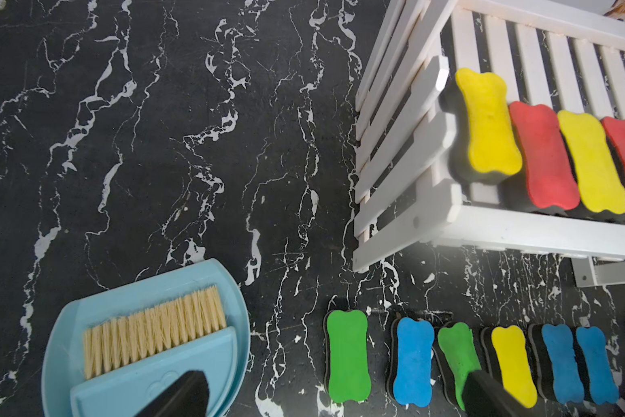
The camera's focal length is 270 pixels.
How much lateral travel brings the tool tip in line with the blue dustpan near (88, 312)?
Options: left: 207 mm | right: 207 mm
left: 207 mm
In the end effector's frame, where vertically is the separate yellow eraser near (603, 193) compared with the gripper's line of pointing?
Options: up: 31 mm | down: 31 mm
up: 31 mm
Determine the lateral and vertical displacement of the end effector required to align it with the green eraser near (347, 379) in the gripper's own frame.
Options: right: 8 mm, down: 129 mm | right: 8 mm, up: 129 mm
right: 8 mm, down: 129 mm
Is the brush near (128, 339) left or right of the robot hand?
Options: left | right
left
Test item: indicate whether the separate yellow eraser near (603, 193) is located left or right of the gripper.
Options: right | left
right
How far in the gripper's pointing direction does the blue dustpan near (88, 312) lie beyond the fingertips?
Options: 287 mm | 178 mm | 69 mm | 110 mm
110 mm
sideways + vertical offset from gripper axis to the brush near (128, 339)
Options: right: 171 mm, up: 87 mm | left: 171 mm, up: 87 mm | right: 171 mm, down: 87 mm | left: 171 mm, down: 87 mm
left: 171 mm, down: 87 mm
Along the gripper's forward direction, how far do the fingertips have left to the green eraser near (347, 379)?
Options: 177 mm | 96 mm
96 mm
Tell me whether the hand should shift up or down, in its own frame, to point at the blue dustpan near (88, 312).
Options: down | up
down
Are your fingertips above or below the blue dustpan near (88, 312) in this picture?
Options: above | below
below
